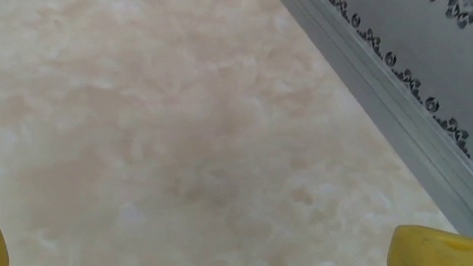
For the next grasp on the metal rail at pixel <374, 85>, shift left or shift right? From what I can see, right.
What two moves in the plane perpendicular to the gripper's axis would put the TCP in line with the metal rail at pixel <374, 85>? It's 6.0 inches right and 2.4 inches down in the gripper's frame.
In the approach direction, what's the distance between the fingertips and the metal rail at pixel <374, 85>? About 9.3 inches.
